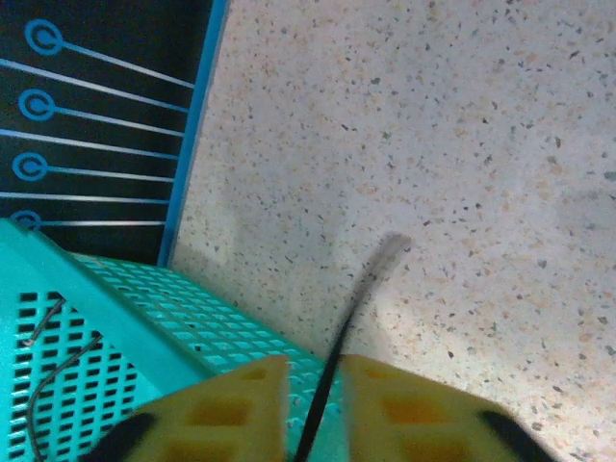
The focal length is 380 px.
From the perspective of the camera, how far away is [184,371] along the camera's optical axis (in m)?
0.11

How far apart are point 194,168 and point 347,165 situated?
0.13 meters

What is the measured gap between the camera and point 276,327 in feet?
0.74

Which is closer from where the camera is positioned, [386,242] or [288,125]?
[386,242]

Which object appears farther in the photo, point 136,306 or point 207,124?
point 207,124

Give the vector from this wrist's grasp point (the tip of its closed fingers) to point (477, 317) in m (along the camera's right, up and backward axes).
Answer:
(0.070, 0.000, -0.066)

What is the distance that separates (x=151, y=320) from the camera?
0.12 m

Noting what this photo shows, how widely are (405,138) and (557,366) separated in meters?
0.11

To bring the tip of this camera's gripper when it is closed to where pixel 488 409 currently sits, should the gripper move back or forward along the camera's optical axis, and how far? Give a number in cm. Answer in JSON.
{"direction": "back", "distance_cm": 2.9}

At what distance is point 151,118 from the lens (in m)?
0.27

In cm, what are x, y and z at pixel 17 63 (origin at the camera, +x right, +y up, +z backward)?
(-15.7, 9.3, -20.2)

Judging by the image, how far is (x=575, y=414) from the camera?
140mm

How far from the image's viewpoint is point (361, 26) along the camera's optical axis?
0.19 m

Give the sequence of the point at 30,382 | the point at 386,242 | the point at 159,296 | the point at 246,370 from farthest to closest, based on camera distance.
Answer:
the point at 30,382, the point at 159,296, the point at 386,242, the point at 246,370

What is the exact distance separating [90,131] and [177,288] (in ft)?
0.38

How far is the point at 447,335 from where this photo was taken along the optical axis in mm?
167

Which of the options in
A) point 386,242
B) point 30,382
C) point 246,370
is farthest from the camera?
point 30,382

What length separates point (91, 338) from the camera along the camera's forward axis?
0.849 feet

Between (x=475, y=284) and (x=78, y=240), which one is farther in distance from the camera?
(x=78, y=240)

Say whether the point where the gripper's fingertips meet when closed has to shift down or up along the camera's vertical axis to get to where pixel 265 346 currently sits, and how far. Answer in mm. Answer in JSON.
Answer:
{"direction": "down", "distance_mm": 21}

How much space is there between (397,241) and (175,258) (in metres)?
0.18

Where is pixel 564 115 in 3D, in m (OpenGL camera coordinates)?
(0.095, 0.044, -0.138)

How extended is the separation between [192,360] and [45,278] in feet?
0.32

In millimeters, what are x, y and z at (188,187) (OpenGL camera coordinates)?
(-89, 35, -276)

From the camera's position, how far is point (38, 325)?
0.23 m

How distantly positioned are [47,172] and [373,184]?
0.20 m

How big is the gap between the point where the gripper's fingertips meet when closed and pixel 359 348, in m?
0.11
